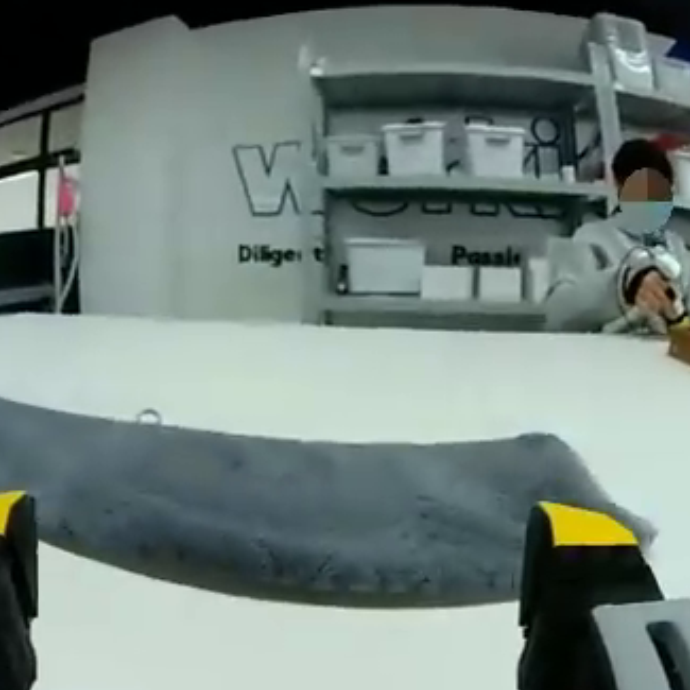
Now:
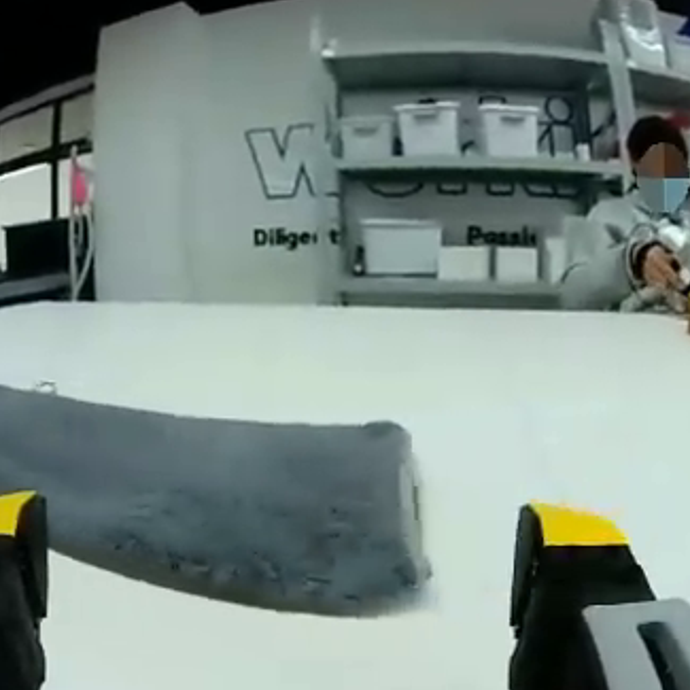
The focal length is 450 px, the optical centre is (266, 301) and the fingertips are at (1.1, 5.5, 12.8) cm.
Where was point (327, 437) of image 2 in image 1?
[325, 452]
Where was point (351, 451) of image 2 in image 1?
[348, 465]
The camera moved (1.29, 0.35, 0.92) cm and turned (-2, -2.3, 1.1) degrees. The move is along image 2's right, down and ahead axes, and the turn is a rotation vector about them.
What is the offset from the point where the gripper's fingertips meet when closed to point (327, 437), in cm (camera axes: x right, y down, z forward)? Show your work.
In image 1: (325, 452)
Lens distortion: small
Without the rotation = (325, 452) rotated by (2, 2.3, -1.1) degrees = (345, 434)
Shift in x = 345 - 327 = 18 px
Pixels from centre = 345 - 266 = 79 px
Depth = (focal length * move right - pixels from centre * move ahead) / shift = (450 * 1.29 - 79 * 0.92) / 18 = (580.5 - 72.68) / 18 = 507.82 / 18 = 28.2 cm
Right of the camera ≈ 4.0 cm
Down from the camera ≈ 8.8 cm
Offset = (right, down, depth) - fingertips = (4.0, 8.8, 28.2) - (1.1, 5.5, 12.8) = (2.9, 3.3, 15.4) cm
Between the fingers? no
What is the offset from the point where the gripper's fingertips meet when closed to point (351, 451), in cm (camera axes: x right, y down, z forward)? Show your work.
In image 1: (348, 465)
Lens distortion: too large to triangulate
Depth by eye ≈ 26.5 cm
Right of the camera ≈ 5.3 cm
Down from the camera ≈ 9.3 cm
Offset = (right, down, depth) - fingertips = (5.3, 9.3, 26.5) - (1.1, 5.5, 12.8) = (4.2, 3.8, 13.7) cm
Between the fingers? no
